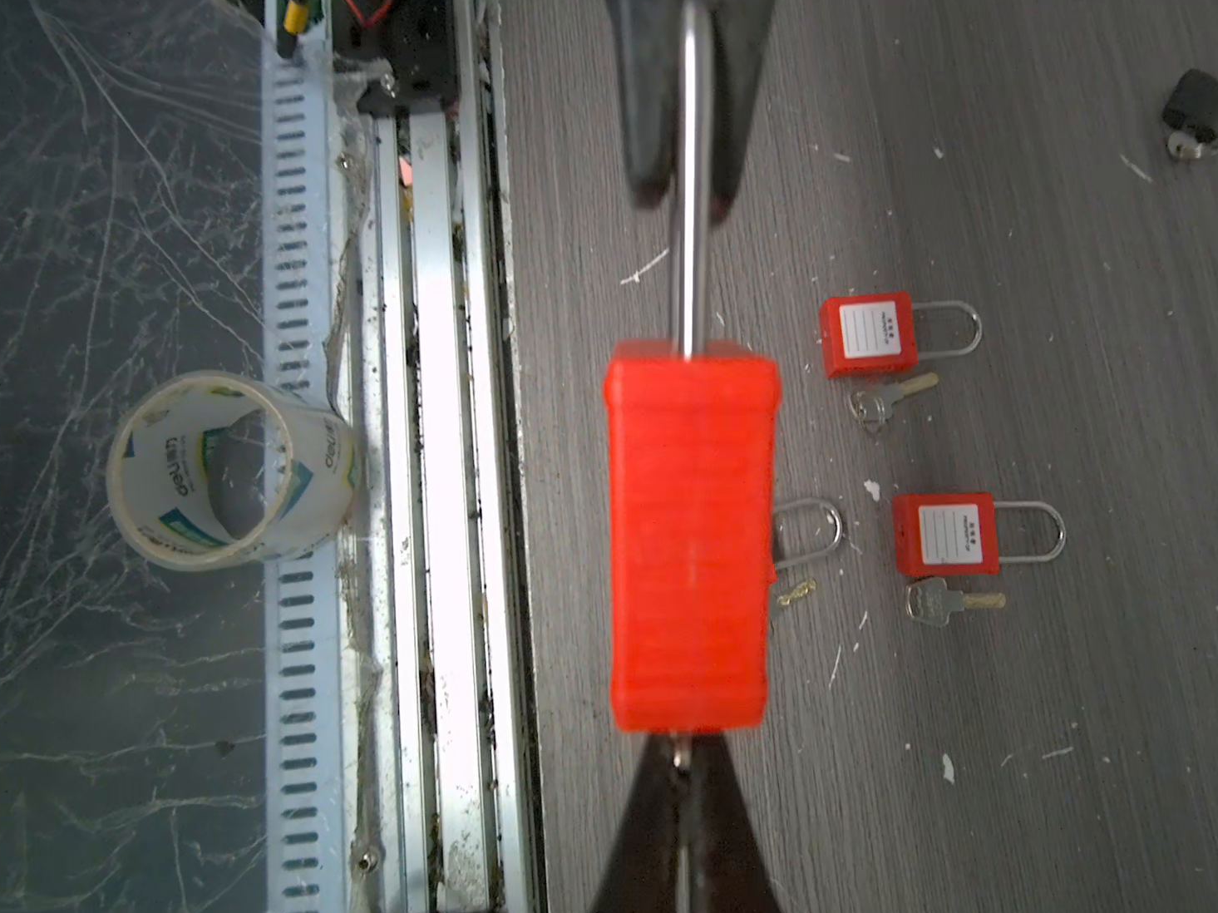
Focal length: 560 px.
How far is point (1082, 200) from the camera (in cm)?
33.0
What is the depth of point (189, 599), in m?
0.297
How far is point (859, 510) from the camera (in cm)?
30.6
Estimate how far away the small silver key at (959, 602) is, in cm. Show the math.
Physical span ≈ 5.3 cm
Edge pixels: (907, 602), (1006, 602)
Span in the image = 1006 − 907 = 99 px
Distance from the camera = focal length × physical span ÷ span in the image = 560 × 5.3 ÷ 99 = 30.0 cm
